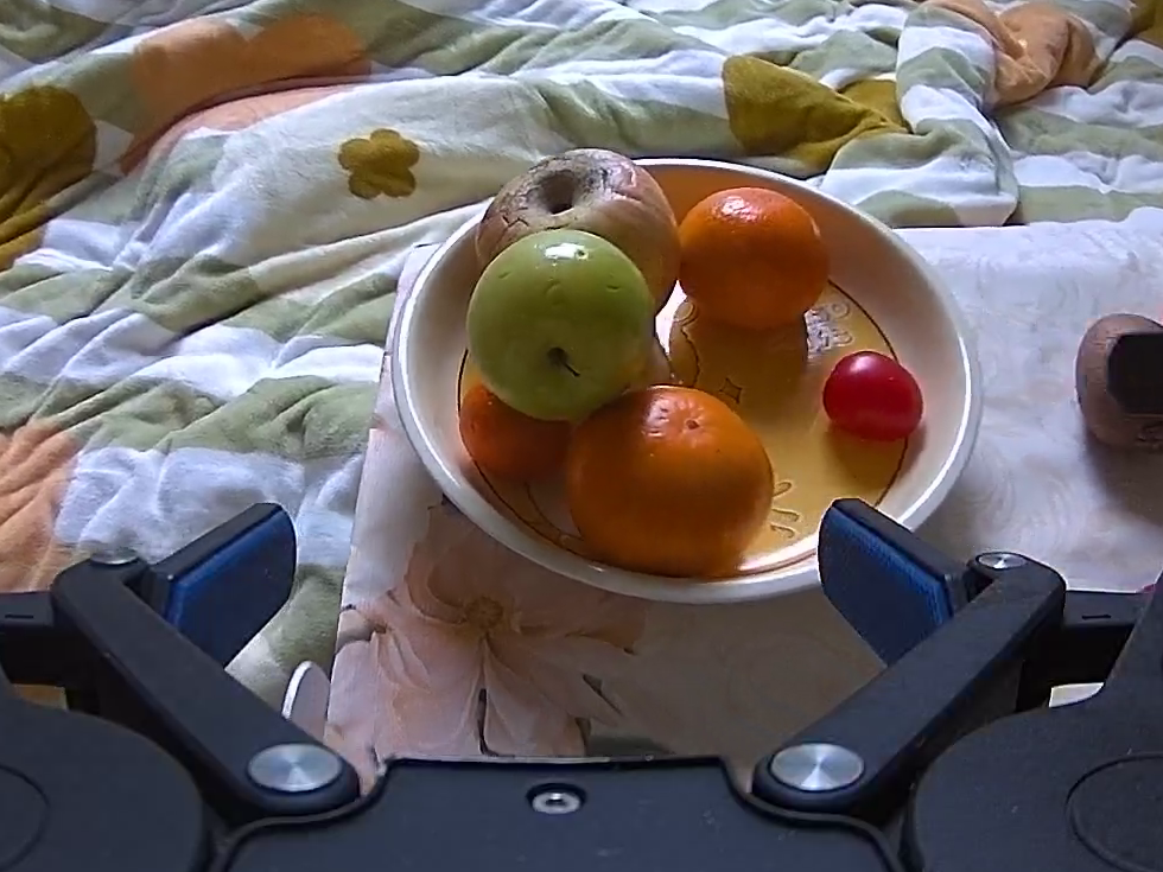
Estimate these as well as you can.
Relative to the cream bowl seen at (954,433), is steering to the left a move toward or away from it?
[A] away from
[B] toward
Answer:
[A] away from
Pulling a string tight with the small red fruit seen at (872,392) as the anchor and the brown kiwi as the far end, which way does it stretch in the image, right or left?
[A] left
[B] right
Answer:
[B] right
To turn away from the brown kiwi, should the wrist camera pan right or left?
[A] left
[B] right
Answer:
[A] left
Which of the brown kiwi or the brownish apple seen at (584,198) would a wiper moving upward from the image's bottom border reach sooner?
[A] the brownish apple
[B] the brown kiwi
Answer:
[B] the brown kiwi
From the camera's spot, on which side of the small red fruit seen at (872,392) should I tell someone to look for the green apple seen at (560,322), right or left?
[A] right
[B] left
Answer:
[B] left
